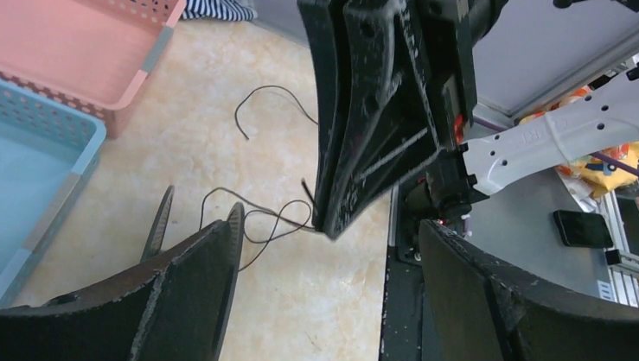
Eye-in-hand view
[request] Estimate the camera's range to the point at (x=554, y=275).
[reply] Approx. 677 mm
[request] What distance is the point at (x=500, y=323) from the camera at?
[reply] Approx. 76 mm
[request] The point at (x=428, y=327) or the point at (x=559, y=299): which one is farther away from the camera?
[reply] The point at (x=428, y=327)
